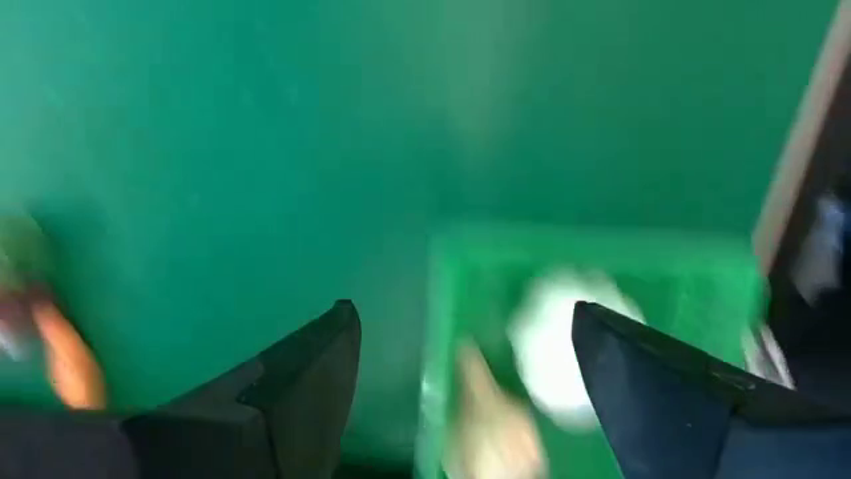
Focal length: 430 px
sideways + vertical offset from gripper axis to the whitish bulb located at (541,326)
You'd move 4.7 cm right and 6.0 cm down.
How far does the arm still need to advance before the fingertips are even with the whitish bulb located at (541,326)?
9.6 cm forward.
